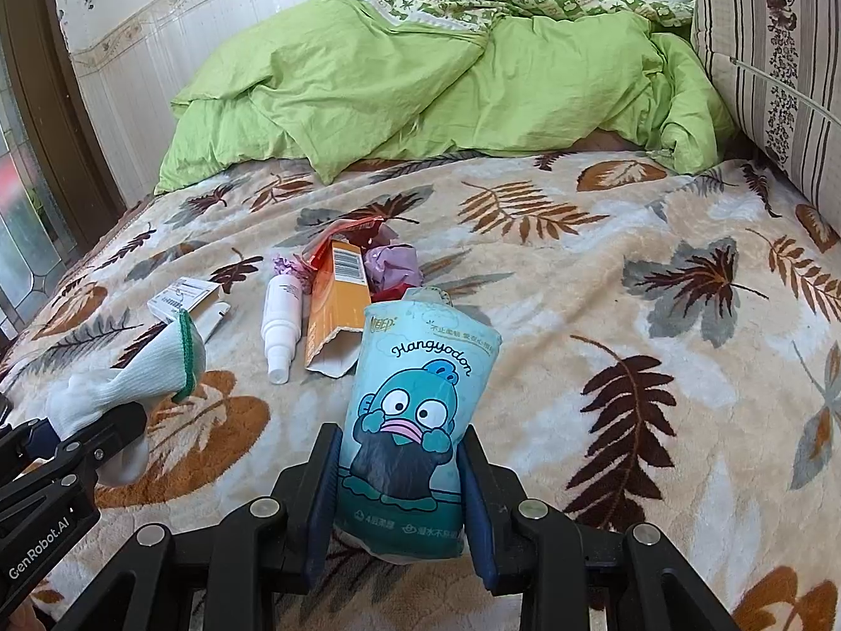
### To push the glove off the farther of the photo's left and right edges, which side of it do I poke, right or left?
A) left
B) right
A

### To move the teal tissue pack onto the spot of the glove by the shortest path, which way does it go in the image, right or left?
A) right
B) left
B

